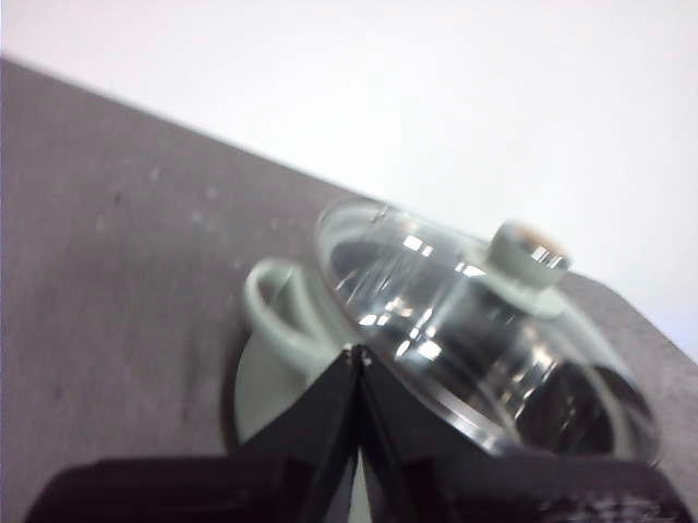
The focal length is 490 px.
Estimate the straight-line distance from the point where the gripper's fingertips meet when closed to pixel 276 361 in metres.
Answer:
0.147

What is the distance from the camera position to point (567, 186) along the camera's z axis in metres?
0.962

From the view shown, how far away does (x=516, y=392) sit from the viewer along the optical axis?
0.382m

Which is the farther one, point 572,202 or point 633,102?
point 572,202

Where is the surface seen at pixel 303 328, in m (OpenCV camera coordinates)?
(-0.027, 0.033, 0.250)

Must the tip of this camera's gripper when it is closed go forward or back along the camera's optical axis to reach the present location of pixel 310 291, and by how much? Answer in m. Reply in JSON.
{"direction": "forward", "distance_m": 0.129}

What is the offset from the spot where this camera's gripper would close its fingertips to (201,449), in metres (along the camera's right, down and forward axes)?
(-0.096, 0.089, 0.174)

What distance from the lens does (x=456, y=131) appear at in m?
0.834

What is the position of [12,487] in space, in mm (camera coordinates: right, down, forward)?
(-168, 110, 240)

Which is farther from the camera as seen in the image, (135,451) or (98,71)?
(98,71)

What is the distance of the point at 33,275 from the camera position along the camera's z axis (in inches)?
14.08

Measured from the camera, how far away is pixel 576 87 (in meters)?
0.840

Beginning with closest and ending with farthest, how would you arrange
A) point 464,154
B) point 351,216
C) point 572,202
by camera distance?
point 351,216 → point 464,154 → point 572,202

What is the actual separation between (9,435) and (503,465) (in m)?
0.293

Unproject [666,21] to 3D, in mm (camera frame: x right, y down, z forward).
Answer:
(505, -395, 808)

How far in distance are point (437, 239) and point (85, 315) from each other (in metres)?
0.270

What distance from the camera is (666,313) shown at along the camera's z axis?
4.160 ft

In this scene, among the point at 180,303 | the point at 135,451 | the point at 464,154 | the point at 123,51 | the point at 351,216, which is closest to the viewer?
the point at 135,451

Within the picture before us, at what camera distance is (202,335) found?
389 mm

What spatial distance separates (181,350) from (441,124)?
1.981 feet

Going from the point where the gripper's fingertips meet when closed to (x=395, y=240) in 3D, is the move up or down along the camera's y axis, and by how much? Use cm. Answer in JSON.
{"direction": "up", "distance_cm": 4.4}

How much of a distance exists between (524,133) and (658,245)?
1.635 feet

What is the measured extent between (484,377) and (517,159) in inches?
24.01

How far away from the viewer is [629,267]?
1.145m

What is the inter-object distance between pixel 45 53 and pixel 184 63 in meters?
0.173

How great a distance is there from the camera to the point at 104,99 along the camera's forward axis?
0.677 metres
